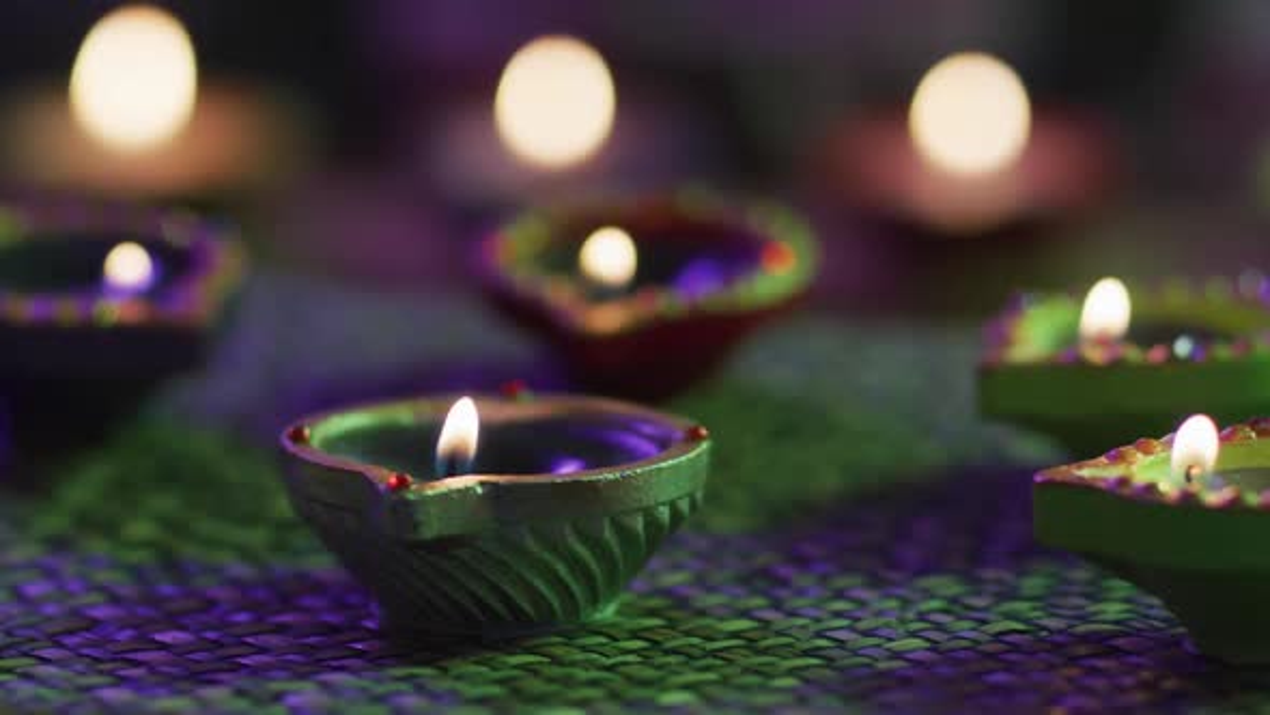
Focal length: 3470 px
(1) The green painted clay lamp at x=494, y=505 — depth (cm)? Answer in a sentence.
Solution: From the lens, the green painted clay lamp at x=494, y=505 is about 56.1 centimetres away.
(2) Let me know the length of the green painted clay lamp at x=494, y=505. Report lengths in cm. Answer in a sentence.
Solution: The physical length of the green painted clay lamp at x=494, y=505 comes to roughly 6.7 centimetres.
